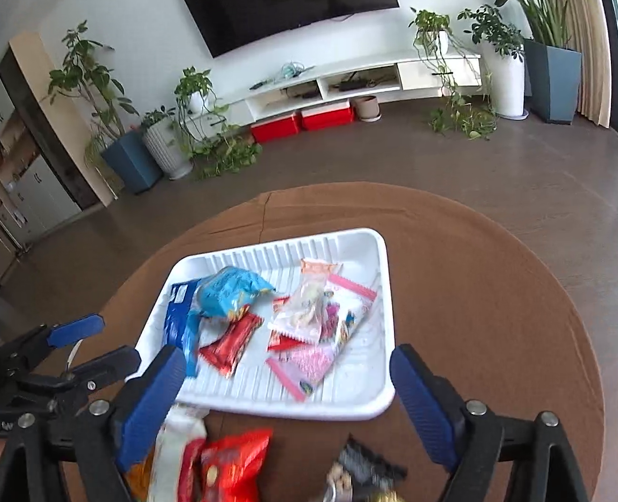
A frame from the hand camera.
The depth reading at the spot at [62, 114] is 184 cm.
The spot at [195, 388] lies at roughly 25 cm from the camera.
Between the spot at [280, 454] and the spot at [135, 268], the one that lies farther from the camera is the spot at [135, 268].
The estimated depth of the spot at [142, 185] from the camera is 219 cm.
